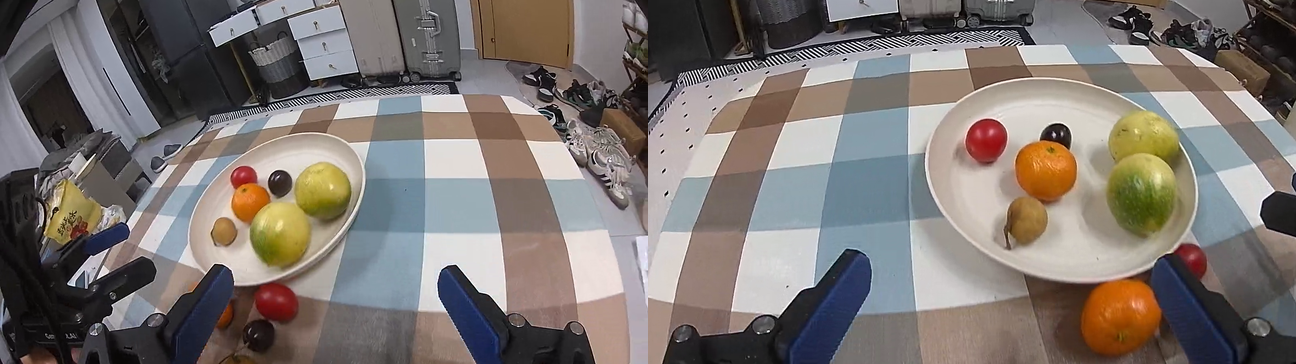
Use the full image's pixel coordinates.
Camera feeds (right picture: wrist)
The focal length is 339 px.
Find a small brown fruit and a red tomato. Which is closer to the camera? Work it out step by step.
Small brown fruit: pixel (1027, 219), depth ≈ 19.6 cm
Red tomato: pixel (985, 139), depth ≈ 23.9 cm
Compare the depths: 19.6 < 23.9
Closer to the camera: small brown fruit
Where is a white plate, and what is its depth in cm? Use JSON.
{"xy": [965, 190], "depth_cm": 23.6}
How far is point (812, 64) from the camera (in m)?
1.281
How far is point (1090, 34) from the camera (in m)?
1.676
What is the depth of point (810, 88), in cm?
32.7
